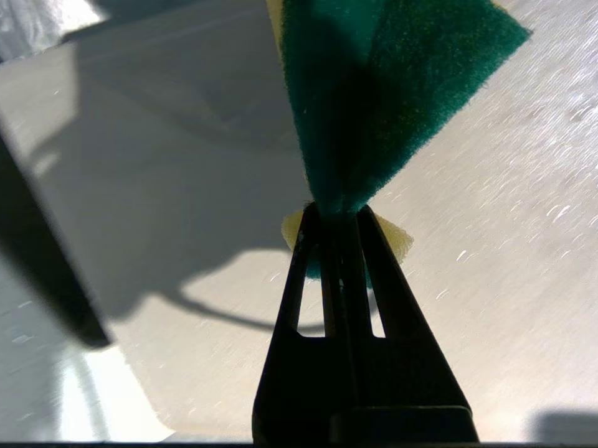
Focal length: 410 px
* **depth reading for pixel <5, 391> (centimetres):** 29.4
* **measured distance pixel <84, 424> to pixel <271, 227> (centimetres):** 21.5
* **shallower of pixel <84, 424> and pixel <20, 119>:** pixel <20, 119>
* **distance pixel <92, 181> to pixel <20, 119> (centimetres):** 5.6
* **far object pixel <171, 310> vs pixel <130, 90>:** pixel <171, 310>
